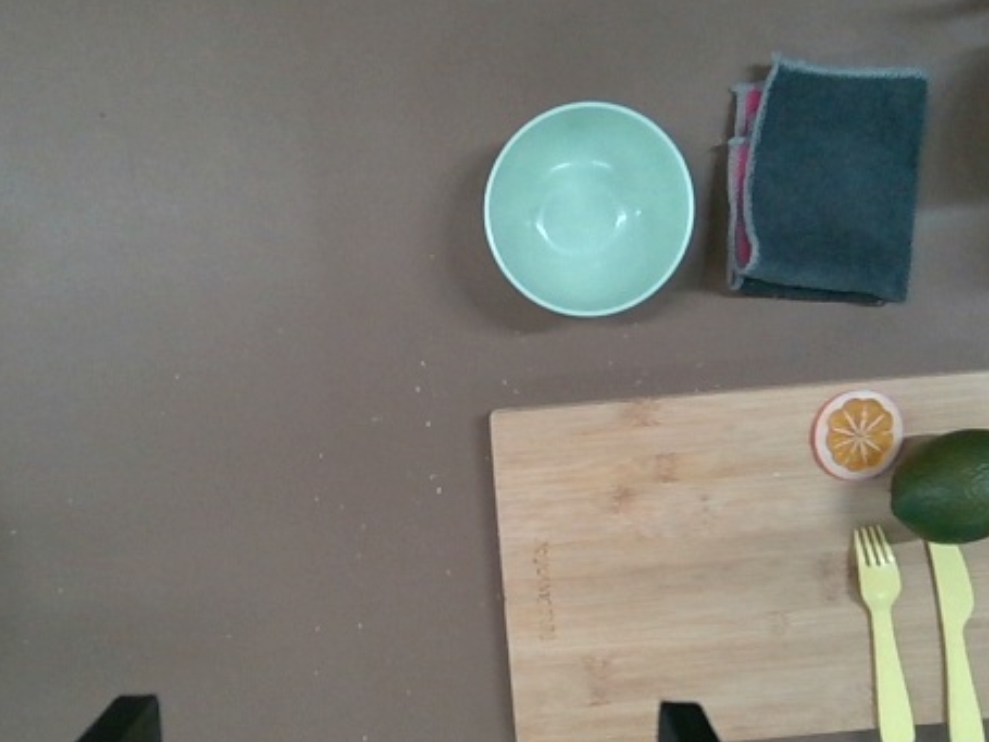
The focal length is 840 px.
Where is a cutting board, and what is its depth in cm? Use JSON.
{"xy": [707, 564], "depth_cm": 54.7}
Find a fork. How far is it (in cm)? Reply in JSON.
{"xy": [890, 640], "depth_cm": 55.0}
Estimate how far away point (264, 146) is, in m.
0.52
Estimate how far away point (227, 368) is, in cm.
54.3
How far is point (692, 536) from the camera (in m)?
0.54
